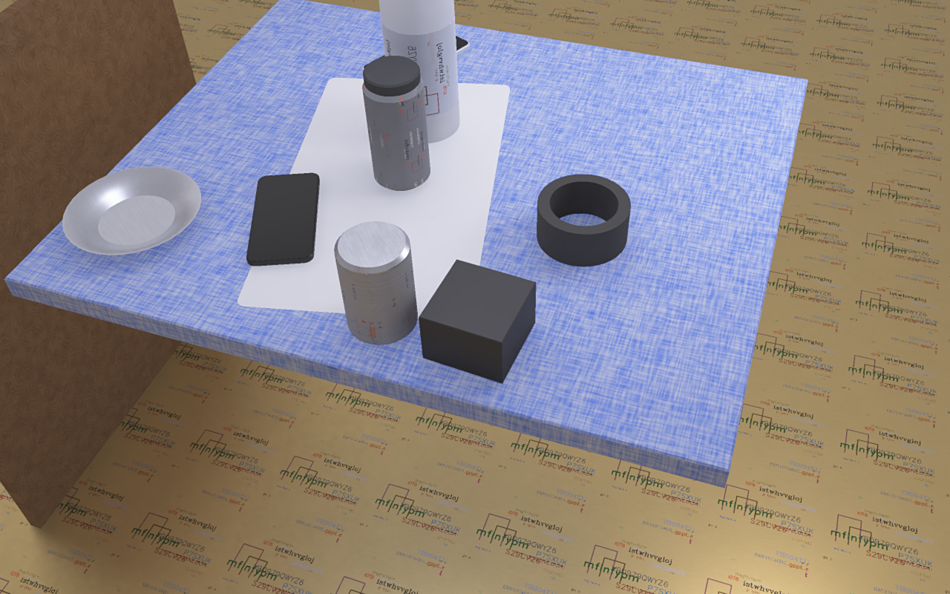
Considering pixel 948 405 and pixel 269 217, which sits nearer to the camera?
pixel 269 217

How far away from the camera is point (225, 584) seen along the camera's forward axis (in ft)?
4.87

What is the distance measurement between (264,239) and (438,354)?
10.77 inches

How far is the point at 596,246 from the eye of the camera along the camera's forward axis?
1.02 meters

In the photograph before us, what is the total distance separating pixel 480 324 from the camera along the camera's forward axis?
2.956 ft

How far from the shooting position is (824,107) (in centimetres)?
232.7

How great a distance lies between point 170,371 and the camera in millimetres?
1794

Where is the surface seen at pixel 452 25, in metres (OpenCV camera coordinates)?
(-0.027, -0.321, 1.119)

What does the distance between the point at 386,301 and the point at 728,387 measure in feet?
1.13

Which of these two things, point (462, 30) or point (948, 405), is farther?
point (948, 405)

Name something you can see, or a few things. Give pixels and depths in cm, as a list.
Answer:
- plate (131, 210): 112.5 cm
- jar (396, 122): 106.3 cm

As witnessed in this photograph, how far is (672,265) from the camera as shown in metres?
1.04

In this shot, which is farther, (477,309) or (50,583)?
(50,583)

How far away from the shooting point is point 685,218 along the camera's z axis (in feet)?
3.58

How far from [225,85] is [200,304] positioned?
428 mm

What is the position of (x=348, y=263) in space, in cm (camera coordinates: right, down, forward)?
(-12.0, -3.2, 89.6)

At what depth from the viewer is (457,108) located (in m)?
1.21

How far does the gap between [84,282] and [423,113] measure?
423mm
